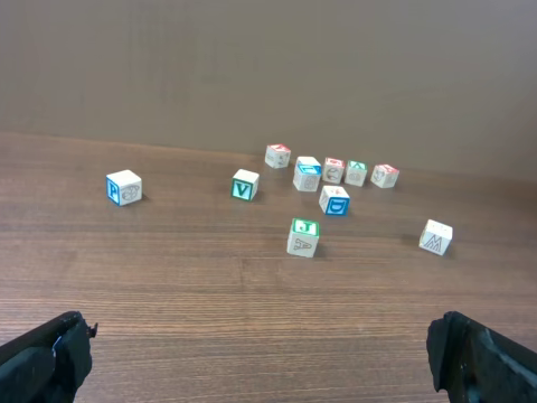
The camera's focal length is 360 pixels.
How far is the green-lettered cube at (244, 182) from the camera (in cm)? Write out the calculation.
Real size ≈ 4.0 cm
Edge pixels: (241, 198), (248, 170)
Size in the image = √((248 − 241)² + (198 − 170)²) = 29 px
Distance from the camera = focal length × real size ÷ size in the image = 360 × 4.0 ÷ 29 = 49.7 cm
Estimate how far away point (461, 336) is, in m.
0.086
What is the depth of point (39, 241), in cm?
35.4
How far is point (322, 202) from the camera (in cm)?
50.3
